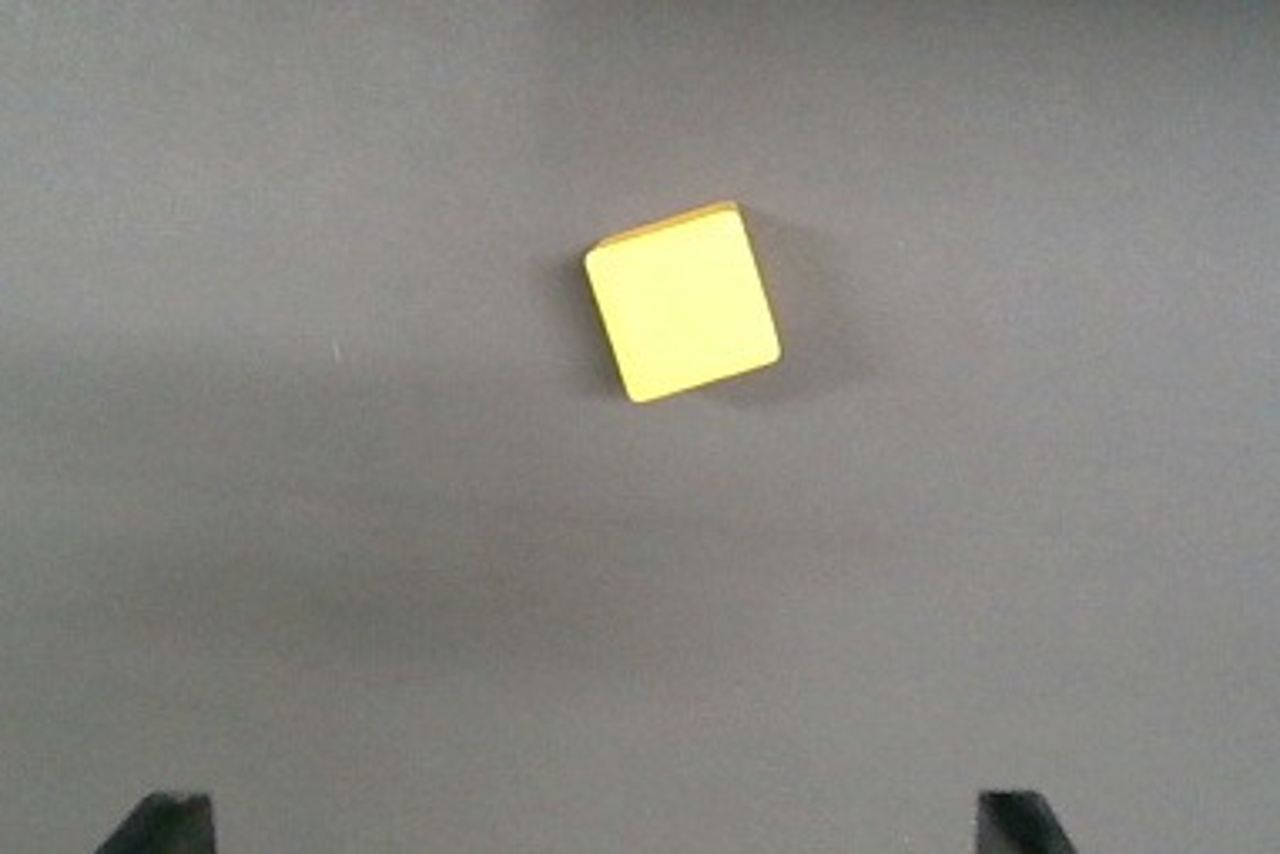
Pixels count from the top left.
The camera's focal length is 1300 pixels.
breadth of the block near (681, 293) - 49 mm
